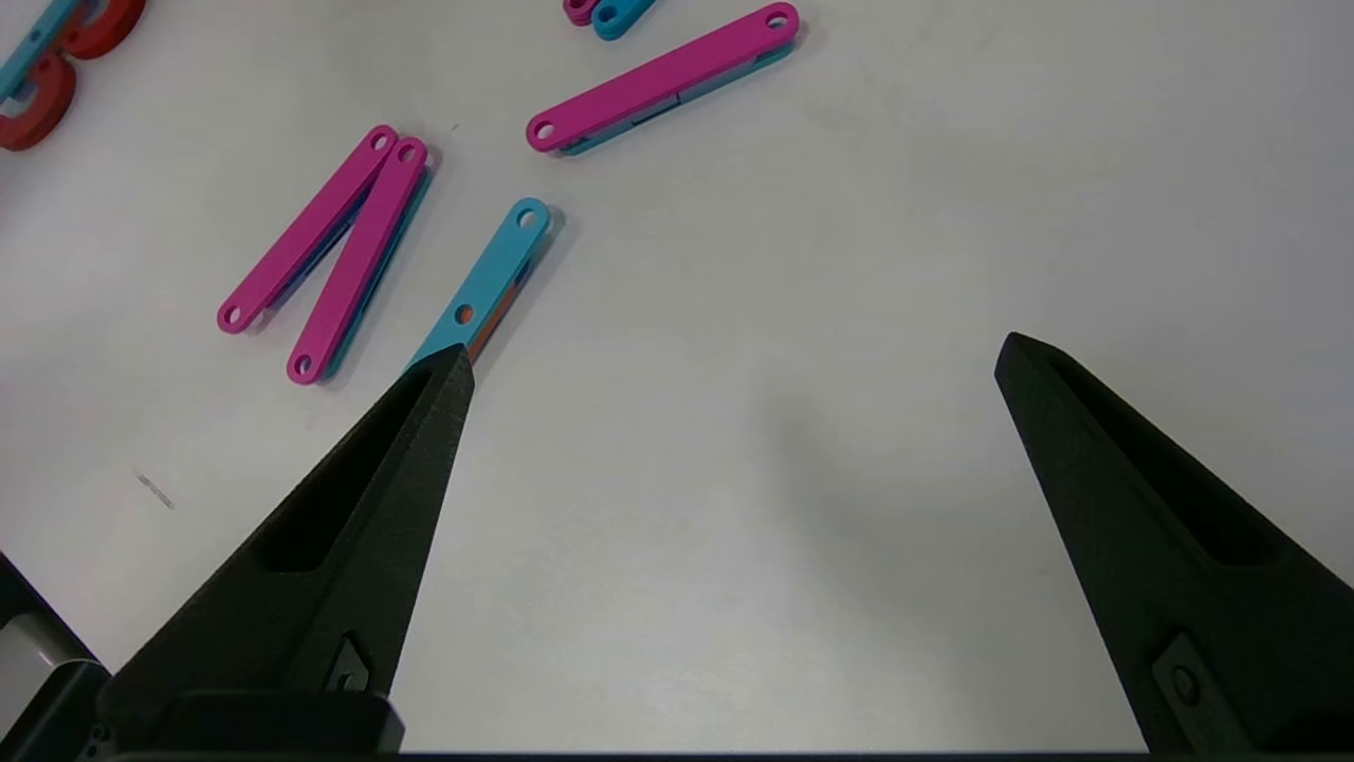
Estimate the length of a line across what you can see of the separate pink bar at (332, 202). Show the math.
Actual size ≈ 13.0 cm
Endpoints: (224, 330), (394, 130)
Size in the image = sqrt((394 - 224)^2 + (330 - 130)^2) = 262 px
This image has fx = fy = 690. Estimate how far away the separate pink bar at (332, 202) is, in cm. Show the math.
Depth = focal length * actual size / size in the image = 690 * 13.0 / 262 = 34.2 cm
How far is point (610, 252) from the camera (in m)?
0.299
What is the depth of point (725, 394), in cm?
26.7
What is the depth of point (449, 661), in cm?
26.7
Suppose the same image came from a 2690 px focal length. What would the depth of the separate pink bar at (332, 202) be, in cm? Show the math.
Depth = focal length * actual size / size in the image = 2690 * 13.0 / 262 = 133.5 cm
